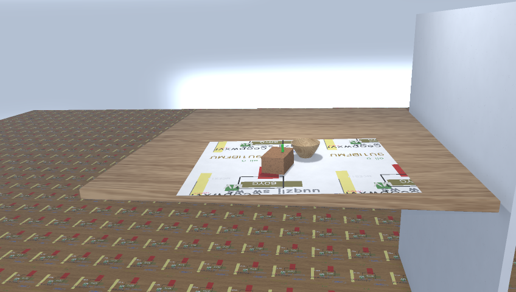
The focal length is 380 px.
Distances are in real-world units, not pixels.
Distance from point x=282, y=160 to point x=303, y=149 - 12.4 centimeters
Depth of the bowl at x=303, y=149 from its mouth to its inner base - 3.6 centimeters
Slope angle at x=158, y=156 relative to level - 0°
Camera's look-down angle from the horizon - 17°
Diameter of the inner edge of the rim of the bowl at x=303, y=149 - 8.2 centimeters
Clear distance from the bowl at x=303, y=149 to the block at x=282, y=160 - 2.5 centimeters
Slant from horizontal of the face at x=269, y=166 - 90°
